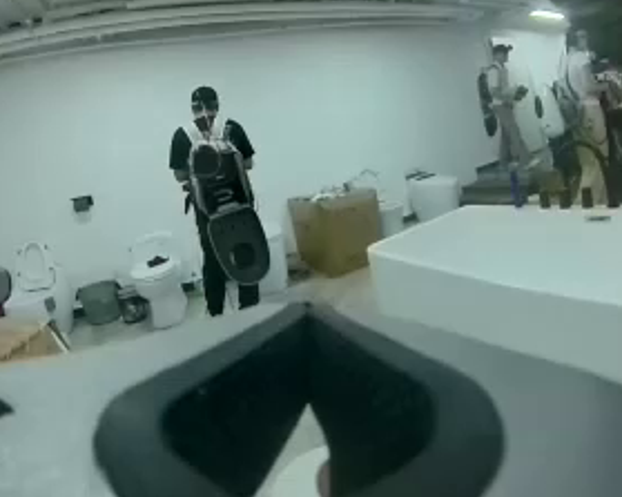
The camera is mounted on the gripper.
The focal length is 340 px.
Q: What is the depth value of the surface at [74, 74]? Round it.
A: 241 cm
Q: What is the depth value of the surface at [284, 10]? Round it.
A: 256 cm
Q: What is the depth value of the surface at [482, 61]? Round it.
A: 407 cm
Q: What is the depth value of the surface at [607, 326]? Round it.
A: 61 cm
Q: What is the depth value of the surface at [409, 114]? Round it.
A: 371 cm
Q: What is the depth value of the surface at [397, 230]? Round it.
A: 320 cm
